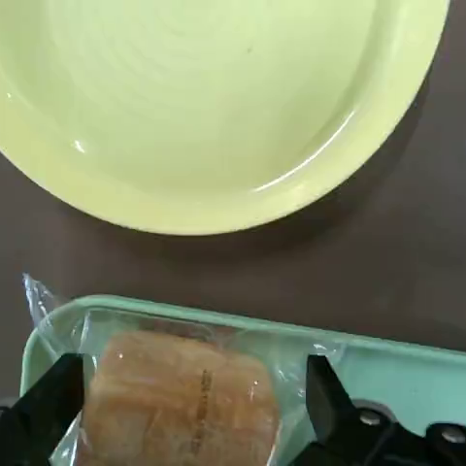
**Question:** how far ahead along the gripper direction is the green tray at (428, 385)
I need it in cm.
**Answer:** The green tray at (428, 385) is 2.3 centimeters ahead.

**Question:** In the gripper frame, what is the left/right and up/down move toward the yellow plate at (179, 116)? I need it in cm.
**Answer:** Go 0.8 centimeters left and 10.0 centimeters up.

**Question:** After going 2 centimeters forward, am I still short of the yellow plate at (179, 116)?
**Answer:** no

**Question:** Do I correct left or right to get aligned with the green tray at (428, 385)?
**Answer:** Right, that's it.

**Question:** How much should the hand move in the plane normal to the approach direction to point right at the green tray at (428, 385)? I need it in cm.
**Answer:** Move the gripper 11.0 centimeters right and 2.4 centimeters down.

